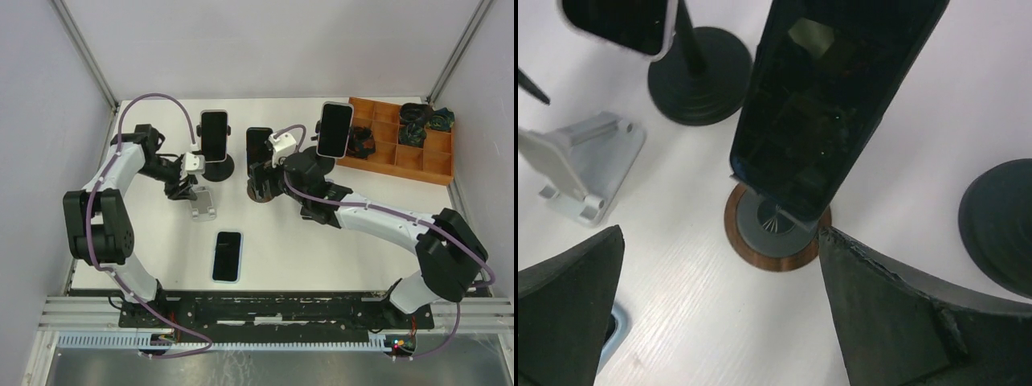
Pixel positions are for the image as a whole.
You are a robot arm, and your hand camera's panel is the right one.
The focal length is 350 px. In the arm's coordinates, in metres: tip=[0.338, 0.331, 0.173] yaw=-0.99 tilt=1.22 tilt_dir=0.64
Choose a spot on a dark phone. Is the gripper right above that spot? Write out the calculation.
Dark phone: pixel (817, 96)
Spot straight below the gripper: (748, 273)
Offset right in the picture ≈ 0.049 m
Offset up in the picture ≈ 0.077 m
Picture right, in the arm's axes = (cos(yaw), sin(yaw)) = (cos(-0.99), sin(-0.99)) = (0.549, -0.836)
Picture up, in the arm's axes = (-sin(yaw), cos(yaw)) = (0.836, 0.549)
Move = offset right × picture right + offset up × picture up = 0.049 × (0.549, -0.836) + 0.077 × (0.836, 0.549) = (0.091, 0.001) m
New position = tip + move = (0.338, 0.331) + (0.091, 0.001) = (0.429, 0.332) m
Length of the move = √(0.091² + 0.001²) = 0.091 m
Lined up (within 0.02 m)? 0.091 ≥ 0.02, so no
